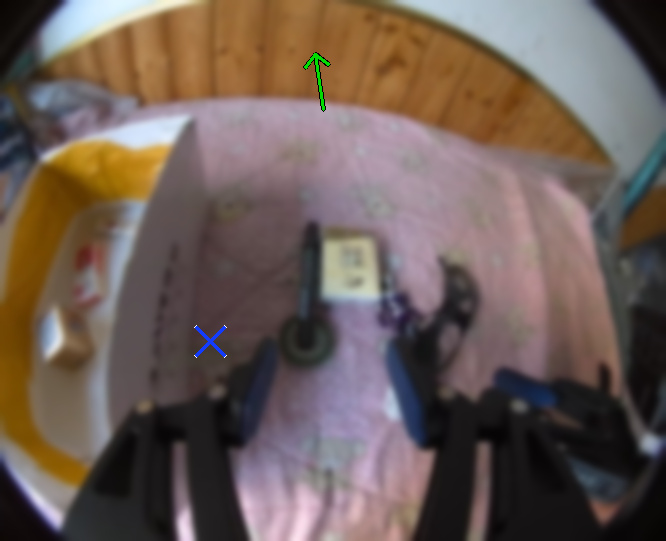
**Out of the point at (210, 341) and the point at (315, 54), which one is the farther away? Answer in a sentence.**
Between the point at (210, 341) and the point at (315, 54), the one lying at greater depth is the point at (315, 54).

